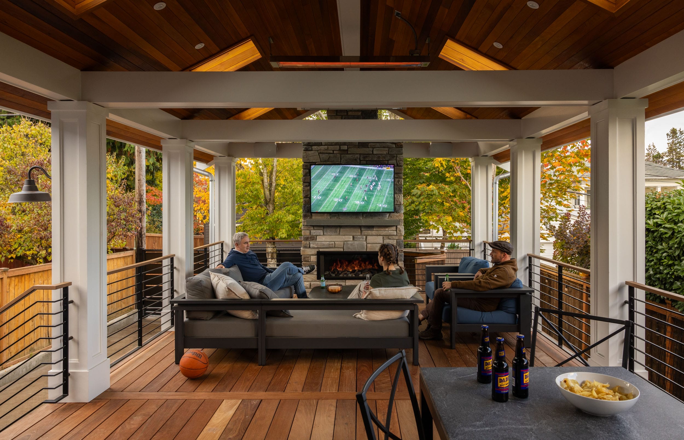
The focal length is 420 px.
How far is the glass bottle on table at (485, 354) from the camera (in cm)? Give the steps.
Endpoints: (484, 324), (484, 383)
True size ≈ 24.8 cm
Apparent size = 383 - 324 = 59 px
Depth = focal length * true size / apparent size = 420 * 24.8 / 59 = 176.5 cm
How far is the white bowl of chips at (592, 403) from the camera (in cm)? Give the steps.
Endpoints: (555, 381), (638, 398)
True size ≈ 31.6 cm
Apparent size = sqrt((638 - 555)^2 + (398 - 381)^2) = 85 px
Depth = focal length * true size / apparent size = 420 * 31.6 / 85 = 156.1 cm
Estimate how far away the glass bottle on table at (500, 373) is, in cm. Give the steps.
Endpoints: (500, 337), (500, 402)
True size ≈ 25.0 cm
Apparent size = 402 - 337 = 65 px
Depth = focal length * true size / apparent size = 420 * 25.0 / 65 = 161.5 cm
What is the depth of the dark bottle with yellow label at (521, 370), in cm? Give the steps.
Endpoints: (520, 334), (520, 398)
True size ≈ 25.0 cm
Apparent size = 398 - 334 = 64 px
Depth = focal length * true size / apparent size = 420 * 25.0 / 64 = 164.1 cm
